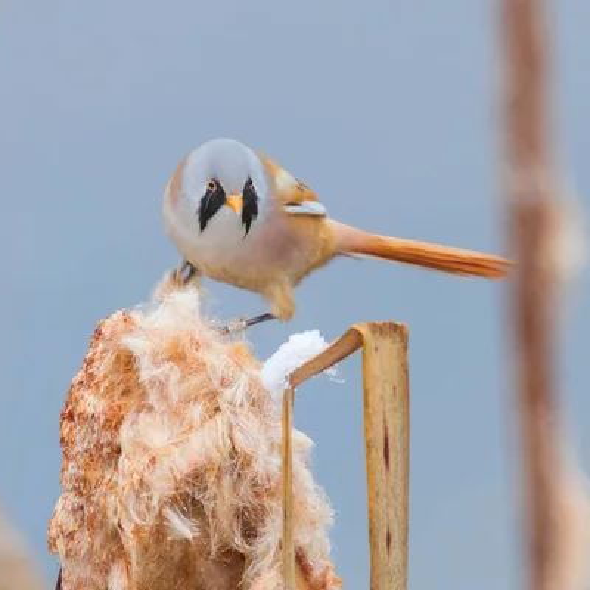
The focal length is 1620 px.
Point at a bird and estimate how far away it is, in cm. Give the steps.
Pixel: (278, 229)
Edges: (162, 202), (505, 276)
Size in pixels = √((505 - 162)² + (276 - 202)²) = 351 px
True size ≈ 11.0 cm
Depth = focal length · true size / size in pixels = 1620 · 11.0 / 351 = 50.8 cm
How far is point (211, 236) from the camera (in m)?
0.495
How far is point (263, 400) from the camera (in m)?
0.402
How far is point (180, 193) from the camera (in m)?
0.500
